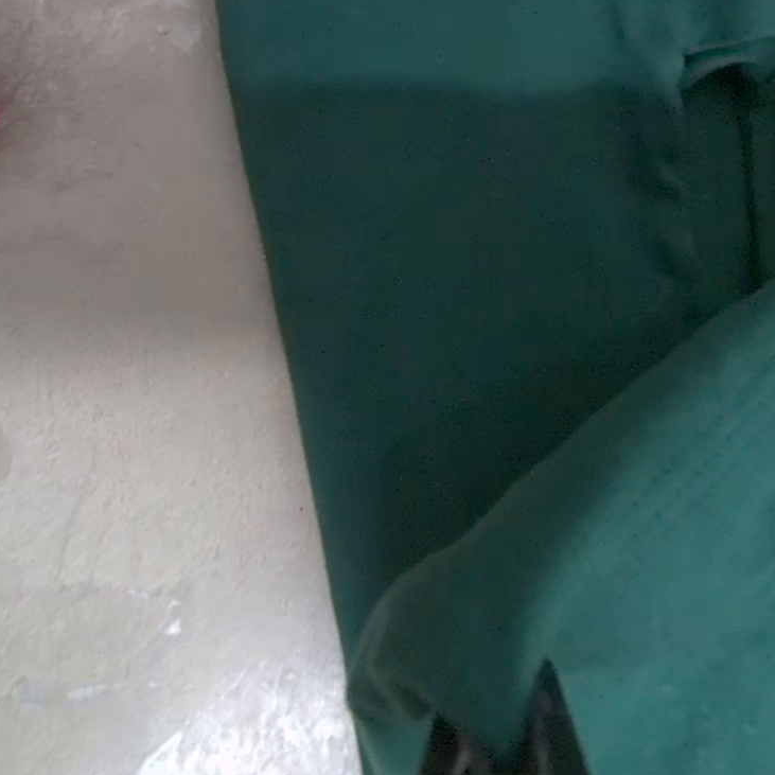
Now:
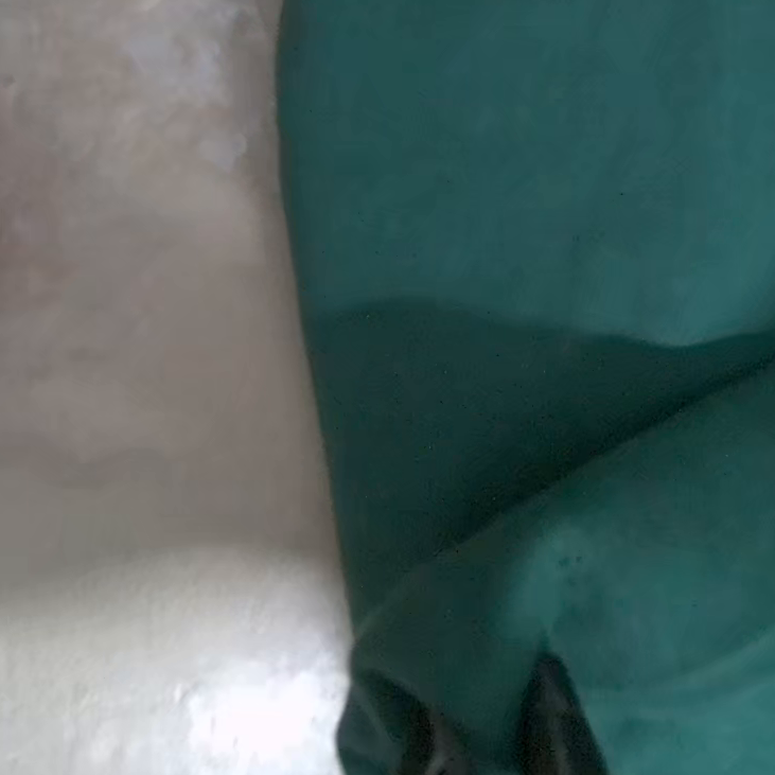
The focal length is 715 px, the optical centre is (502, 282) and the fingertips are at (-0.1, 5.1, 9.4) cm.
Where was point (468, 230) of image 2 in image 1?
[354, 81]
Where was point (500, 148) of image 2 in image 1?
[371, 25]
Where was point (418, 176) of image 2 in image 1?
[317, 45]
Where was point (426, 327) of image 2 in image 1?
[330, 149]
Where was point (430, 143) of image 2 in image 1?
[325, 23]
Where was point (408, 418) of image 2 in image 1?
[320, 214]
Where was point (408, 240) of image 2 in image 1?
[311, 89]
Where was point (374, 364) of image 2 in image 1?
[296, 179]
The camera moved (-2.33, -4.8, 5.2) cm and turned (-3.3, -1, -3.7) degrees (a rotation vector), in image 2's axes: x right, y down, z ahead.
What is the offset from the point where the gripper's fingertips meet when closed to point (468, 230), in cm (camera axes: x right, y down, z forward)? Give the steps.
Same point in image 1: (354, 81)
Lens distortion: small, but non-square pixels can throw off triangulation
Depth ≈ 11.3 cm
Right of the camera = (x - centre x) * depth / focal length = (468 - 502) * 11.3 / 715 = -0.5 cm
Down from the camera = (y - centre y) * depth / focal length = (230 - 282) * 11.3 / 715 = -0.8 cm
From the fingertips = (right, down, depth) - fingertips = (-0.5, -0.8, 11.3) - (-0.1, 5.1, 9.4) = (-0.4, -5.9, 1.9) cm
If I closed now, would that point be between the fingertips? no
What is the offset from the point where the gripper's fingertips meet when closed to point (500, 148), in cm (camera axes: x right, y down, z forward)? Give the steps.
Same point in image 1: (371, 25)
Lens distortion: small, but non-square pixels can throw off triangulation
Depth ≈ 11.2 cm
Right of the camera = (x - centre x) * depth / focal length = (500 - 502) * 11.2 / 715 = 0.0 cm
Down from the camera = (y - centre y) * depth / focal length = (148 - 282) * 11.2 / 715 = -2.1 cm
From the fingertips = (right, down, depth) - fingertips = (0.0, -2.1, 11.2) - (-0.1, 5.1, 9.4) = (0.1, -7.2, 1.8) cm
If I closed now, would that point be between the fingertips? no
